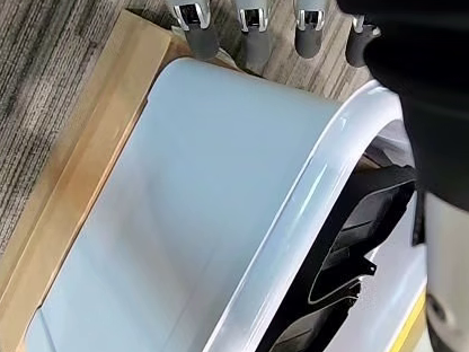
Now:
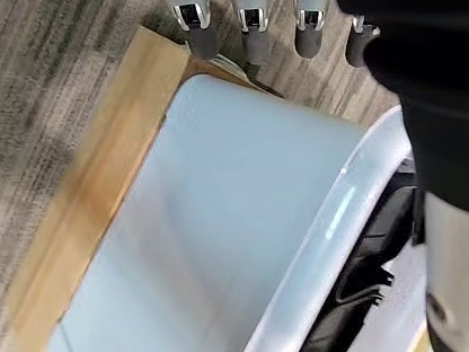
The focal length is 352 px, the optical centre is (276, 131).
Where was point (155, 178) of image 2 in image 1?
[134, 163]
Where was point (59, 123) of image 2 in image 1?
[40, 109]
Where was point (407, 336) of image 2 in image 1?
[392, 325]
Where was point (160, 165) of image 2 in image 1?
[140, 149]
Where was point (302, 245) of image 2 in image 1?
[274, 223]
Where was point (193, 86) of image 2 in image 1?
[174, 68]
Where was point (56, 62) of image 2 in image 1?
[36, 46]
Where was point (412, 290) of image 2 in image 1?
[398, 279]
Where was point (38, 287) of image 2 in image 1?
[20, 275]
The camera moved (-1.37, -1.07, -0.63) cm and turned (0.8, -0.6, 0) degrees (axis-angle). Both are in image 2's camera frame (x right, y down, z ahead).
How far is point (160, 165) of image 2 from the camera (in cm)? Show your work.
In image 1: (140, 149)
Lens distortion: small
Without the rotation = (140, 149) rotated by (-0.8, 0.6, 0) degrees = (144, 154)
Parallax in x = 144 - 160 = -16 px
Pixels from centre = 144 - 276 = -132 px
Depth = (focal length * move right - pixels from centre * move ahead) / parallax = (352 * (-1.37) - (-132) * (-0.63)) / (-16) = (-482.24 - 83.16) / (-16) = -565.4 / (-16) = 35.3 cm
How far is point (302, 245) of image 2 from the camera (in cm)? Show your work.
In image 1: (274, 223)
Lens distortion: small
Without the rotation = (274, 223) rotated by (-0.8, 0.6, 0) degrees = (278, 228)
Parallax in x = 278 - 302 = -24 px
Pixels from centre = 278 - 276 = 2 px
Depth = (focal length * move right - pixels from centre * move ahead) / parallax = (352 * (-1.37) - 2 * (-0.63)) / (-24) = (-482.24 - (-1.26)) / (-24) = -480.98 / (-24) = 20.0 cm
